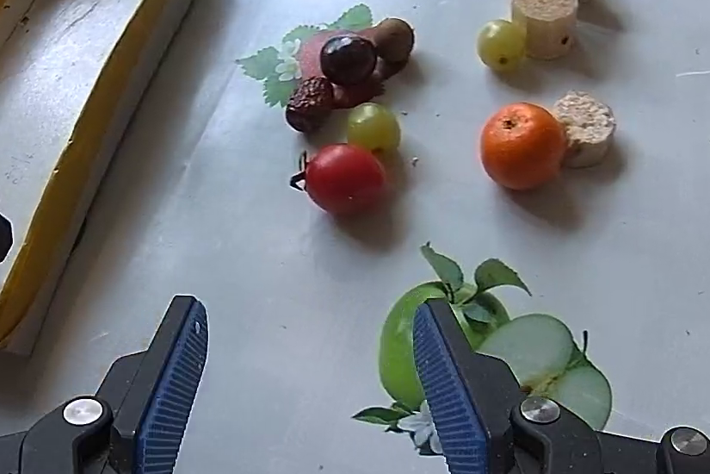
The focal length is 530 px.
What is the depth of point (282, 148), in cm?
25.7
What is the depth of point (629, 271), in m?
0.18
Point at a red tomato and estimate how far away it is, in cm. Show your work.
Pixel: (342, 176)
Opposite edges: (314, 156), (376, 203)
Size in pixels = sqrt((376 - 314)^2 + (203 - 156)^2) = 78 px
Actual size: about 3.2 cm
Distance = focal length * actual size / size in pixels = 530 * 3.2 / 78 = 21.7 cm
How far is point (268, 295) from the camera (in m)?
0.22
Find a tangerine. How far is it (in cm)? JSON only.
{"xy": [524, 141], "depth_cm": 19.2}
